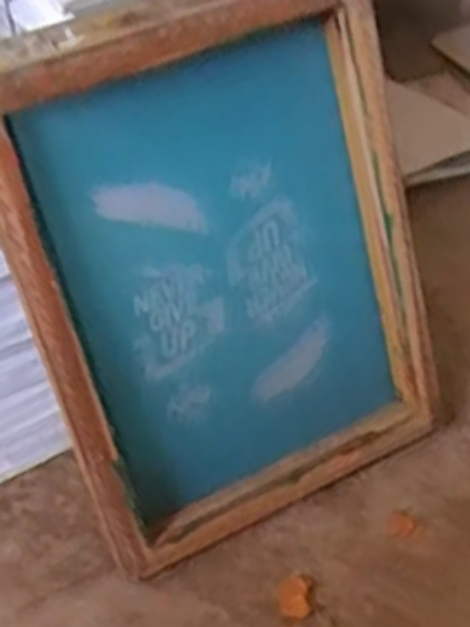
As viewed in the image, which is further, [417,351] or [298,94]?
[417,351]

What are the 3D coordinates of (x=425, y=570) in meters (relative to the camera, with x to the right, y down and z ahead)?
(0.168, 0.226, 0.855)

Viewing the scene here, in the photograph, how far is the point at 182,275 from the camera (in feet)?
2.758

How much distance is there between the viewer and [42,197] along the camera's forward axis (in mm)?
736

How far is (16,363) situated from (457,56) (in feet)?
2.757

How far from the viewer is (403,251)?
35.02 inches

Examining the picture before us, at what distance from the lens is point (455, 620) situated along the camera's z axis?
31.92 inches

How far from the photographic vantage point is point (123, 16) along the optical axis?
2.421 ft

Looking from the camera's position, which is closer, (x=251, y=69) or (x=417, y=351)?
(x=251, y=69)

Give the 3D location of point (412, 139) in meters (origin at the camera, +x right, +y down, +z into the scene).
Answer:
(0.220, -0.216, 1.230)

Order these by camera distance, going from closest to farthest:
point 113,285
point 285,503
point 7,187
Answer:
point 7,187 → point 113,285 → point 285,503

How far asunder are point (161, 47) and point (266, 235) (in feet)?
0.639

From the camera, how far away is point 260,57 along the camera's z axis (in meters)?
0.786

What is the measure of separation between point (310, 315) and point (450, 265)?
311mm

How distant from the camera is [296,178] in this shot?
85.1 centimetres

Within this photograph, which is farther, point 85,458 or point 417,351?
point 417,351

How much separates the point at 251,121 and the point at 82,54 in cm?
15.5

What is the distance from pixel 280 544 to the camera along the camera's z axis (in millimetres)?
893

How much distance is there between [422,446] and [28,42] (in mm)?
515

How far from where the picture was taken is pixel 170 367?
33.83 inches

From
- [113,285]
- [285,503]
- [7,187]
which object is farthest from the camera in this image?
[285,503]

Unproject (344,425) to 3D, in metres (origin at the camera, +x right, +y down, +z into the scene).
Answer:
(0.106, 0.108, 0.943)

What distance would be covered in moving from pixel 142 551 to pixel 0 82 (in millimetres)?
405
